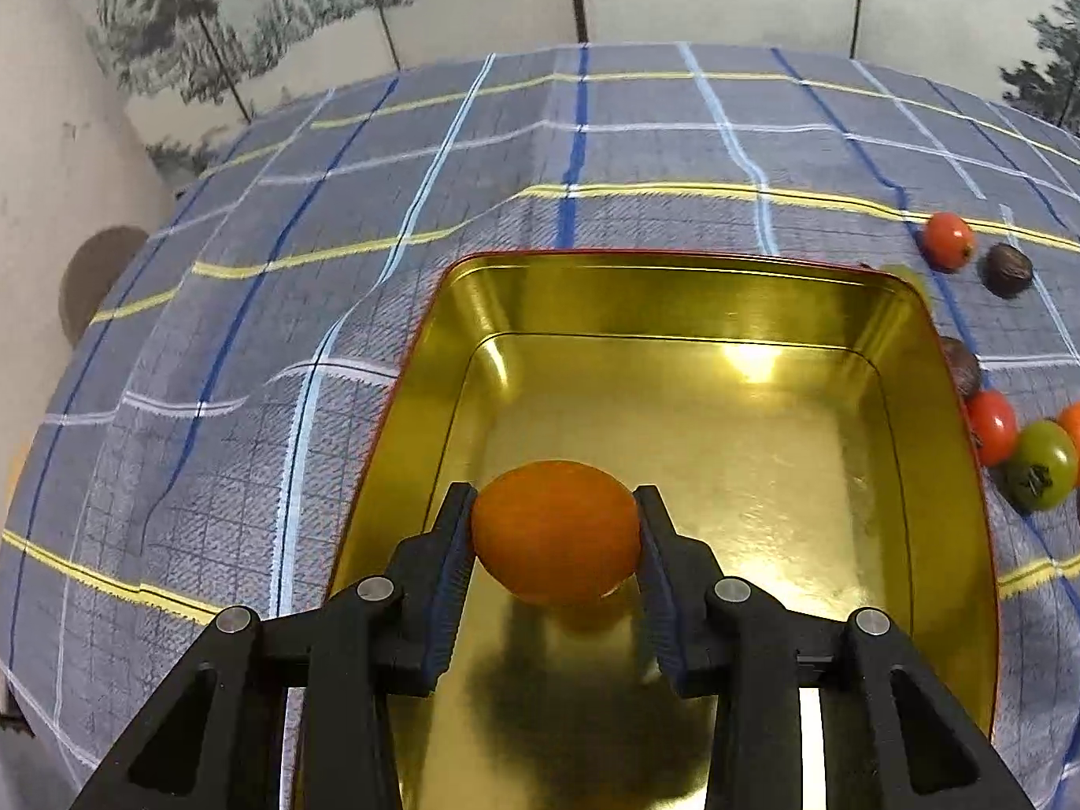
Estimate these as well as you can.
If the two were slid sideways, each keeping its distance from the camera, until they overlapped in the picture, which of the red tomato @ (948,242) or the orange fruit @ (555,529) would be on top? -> the orange fruit
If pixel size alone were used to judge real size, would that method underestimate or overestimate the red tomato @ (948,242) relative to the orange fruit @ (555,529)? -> underestimate
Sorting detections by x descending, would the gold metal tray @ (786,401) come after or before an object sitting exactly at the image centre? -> before
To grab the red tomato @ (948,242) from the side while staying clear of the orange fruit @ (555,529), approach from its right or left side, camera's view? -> right
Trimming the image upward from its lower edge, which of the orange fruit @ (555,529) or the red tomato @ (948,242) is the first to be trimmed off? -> the orange fruit
